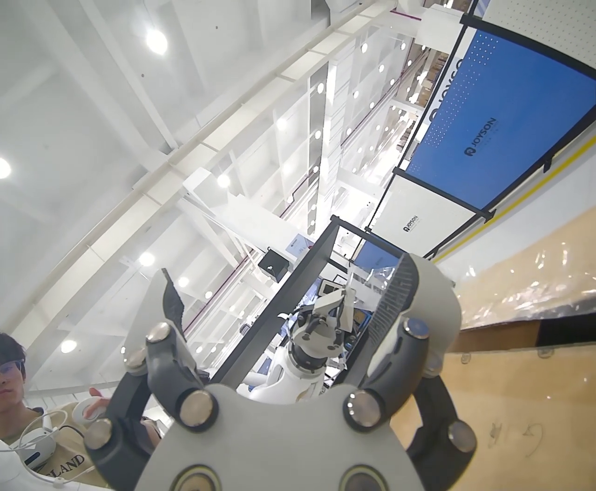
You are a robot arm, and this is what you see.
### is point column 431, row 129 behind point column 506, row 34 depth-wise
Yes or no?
Yes.

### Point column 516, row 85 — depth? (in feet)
4.5

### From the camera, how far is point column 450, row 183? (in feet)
7.3

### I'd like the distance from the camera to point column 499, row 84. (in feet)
4.7

